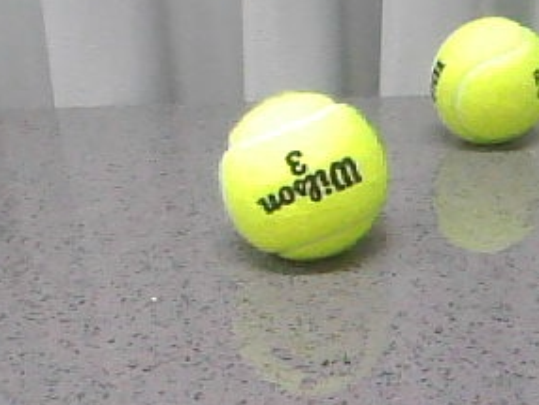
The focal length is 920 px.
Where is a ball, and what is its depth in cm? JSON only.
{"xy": [304, 161], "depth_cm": 36.0}
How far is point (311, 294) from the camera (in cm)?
36.4
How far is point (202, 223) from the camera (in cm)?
44.4
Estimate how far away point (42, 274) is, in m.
0.402
